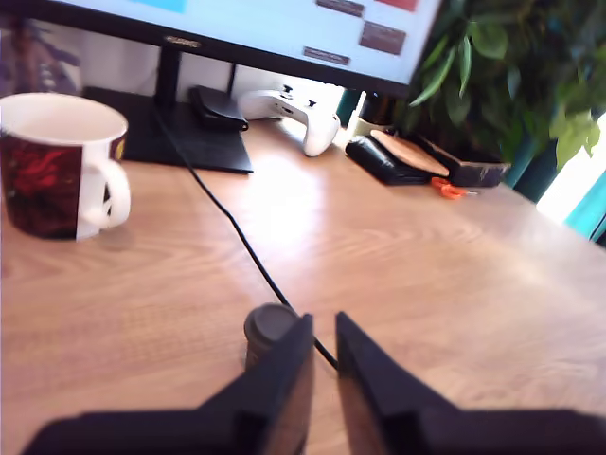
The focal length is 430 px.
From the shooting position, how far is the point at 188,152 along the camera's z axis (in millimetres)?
485

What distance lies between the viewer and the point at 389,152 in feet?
2.12

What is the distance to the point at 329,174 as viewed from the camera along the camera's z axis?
23.06 inches

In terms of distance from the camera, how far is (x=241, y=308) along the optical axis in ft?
1.02

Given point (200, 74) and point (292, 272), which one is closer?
point (292, 272)

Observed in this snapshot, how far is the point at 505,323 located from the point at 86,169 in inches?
14.78

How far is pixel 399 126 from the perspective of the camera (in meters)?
0.74

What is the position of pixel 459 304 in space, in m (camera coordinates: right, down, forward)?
(0.145, 0.074, 0.405)

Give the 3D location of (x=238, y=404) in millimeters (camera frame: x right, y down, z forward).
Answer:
(-13, 33, 81)

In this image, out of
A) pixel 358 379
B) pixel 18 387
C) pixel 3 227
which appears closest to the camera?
pixel 358 379

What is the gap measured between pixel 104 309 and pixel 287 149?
15.54 inches

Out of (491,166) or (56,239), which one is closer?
(56,239)

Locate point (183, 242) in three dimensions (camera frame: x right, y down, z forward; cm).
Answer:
(-10.2, 1.3, 35.5)

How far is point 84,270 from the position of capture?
0.29 m

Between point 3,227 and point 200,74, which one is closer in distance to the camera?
point 3,227

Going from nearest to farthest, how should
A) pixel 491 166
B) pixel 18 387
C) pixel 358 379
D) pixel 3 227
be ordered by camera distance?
1. pixel 358 379
2. pixel 18 387
3. pixel 3 227
4. pixel 491 166

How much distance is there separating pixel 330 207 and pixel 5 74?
1.285ft

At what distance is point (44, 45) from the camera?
47.7cm

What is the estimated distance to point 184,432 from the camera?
5.5cm

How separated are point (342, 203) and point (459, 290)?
0.553ft

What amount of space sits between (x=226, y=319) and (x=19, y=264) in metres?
0.14

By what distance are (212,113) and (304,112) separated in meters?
0.14

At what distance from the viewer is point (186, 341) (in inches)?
10.56
